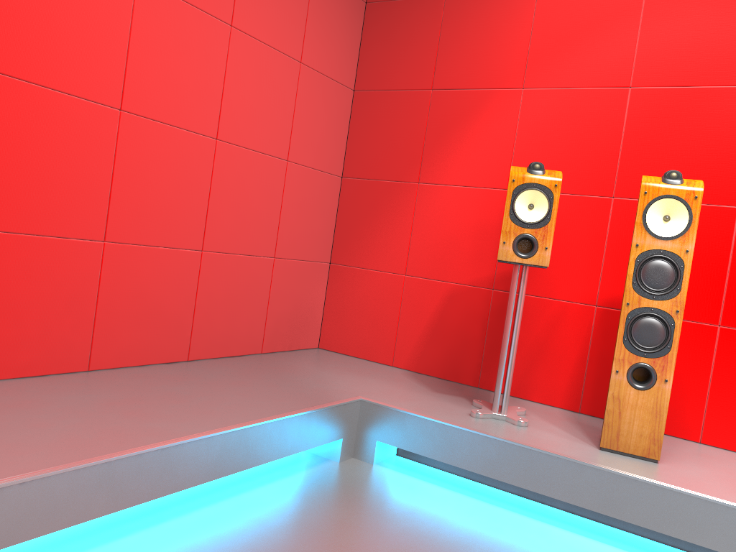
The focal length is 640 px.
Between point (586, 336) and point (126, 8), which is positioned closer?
point (126, 8)

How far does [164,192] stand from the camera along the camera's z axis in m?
2.62

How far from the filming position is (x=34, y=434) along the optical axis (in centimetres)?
170

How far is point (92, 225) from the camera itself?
2.37 meters

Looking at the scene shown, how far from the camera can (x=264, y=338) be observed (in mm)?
3293

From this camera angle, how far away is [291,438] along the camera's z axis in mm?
2253

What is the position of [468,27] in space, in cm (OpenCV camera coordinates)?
(52, -129, 330)

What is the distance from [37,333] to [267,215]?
1249mm

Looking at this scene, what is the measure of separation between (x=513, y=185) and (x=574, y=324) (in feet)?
2.67

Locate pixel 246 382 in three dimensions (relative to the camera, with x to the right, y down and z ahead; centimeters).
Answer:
(-50, 44, 262)

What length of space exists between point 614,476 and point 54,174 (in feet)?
7.09

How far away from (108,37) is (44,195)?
623 mm

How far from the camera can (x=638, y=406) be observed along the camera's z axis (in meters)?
2.30

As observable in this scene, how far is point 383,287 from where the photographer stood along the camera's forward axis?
3504 millimetres

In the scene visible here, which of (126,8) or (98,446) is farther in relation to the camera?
(126,8)

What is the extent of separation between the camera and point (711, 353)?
267cm

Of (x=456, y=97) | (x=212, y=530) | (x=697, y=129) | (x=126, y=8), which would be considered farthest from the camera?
(x=456, y=97)

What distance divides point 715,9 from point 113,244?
8.75 feet

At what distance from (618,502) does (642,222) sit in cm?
97

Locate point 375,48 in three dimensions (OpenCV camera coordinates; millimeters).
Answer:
(42, -1281, 3589)

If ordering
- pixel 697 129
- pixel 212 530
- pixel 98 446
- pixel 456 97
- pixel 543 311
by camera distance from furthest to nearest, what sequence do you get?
pixel 456 97, pixel 543 311, pixel 697 129, pixel 212 530, pixel 98 446

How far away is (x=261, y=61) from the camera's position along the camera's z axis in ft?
9.82

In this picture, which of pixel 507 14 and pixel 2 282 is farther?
pixel 507 14
